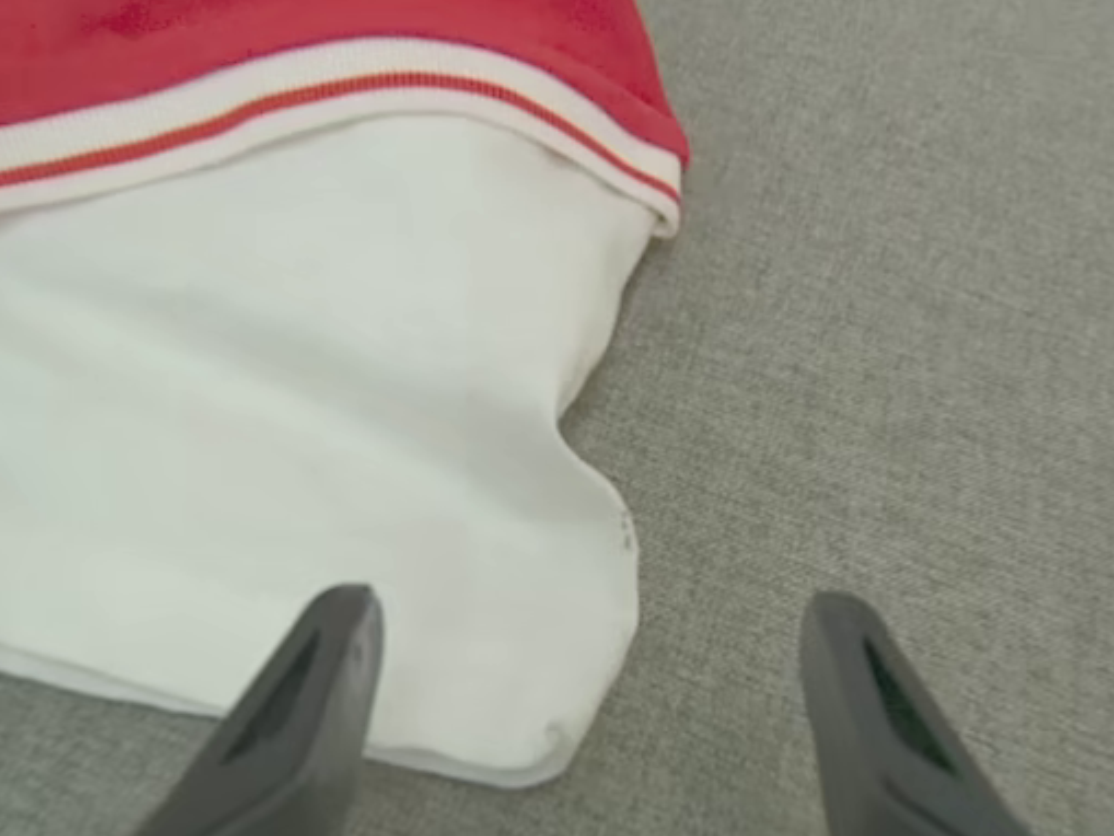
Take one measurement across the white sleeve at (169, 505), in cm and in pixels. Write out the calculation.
True span ≈ 8.0 cm
Endpoints: (158, 707), (189, 174)
Span in the image = sqrt((189 - 158)^2 + (707 - 174)^2) = 534 px
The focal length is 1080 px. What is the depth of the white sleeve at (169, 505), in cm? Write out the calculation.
Distance = focal length * true span / span in the image = 1080 * 8.0 / 534 = 16.2 cm
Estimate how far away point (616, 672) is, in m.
0.15
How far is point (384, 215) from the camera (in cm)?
16.4
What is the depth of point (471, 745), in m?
0.14
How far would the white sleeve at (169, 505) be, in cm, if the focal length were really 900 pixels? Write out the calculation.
Distance = focal length * true span / span in the image = 900 * 8.0 / 534 = 13.5 cm
